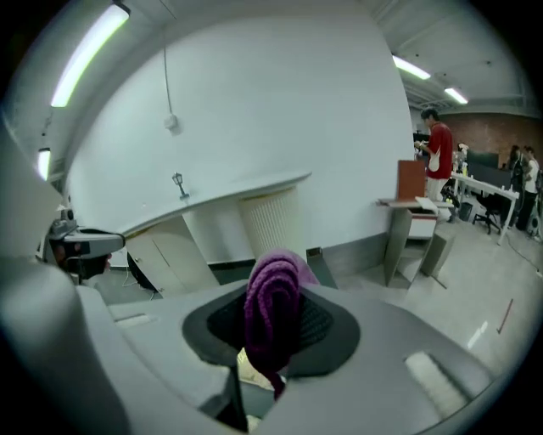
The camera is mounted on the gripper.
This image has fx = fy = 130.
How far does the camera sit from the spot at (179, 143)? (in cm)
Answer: Around 73.6 centimeters
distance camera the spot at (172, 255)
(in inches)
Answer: Around 22.1 inches
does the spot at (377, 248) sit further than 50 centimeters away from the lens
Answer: Yep
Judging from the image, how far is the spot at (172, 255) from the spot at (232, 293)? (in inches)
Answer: Around 28.1 inches
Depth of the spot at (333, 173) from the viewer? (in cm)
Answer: Around 82.7 centimeters
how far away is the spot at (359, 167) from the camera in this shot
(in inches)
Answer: Around 31.6 inches
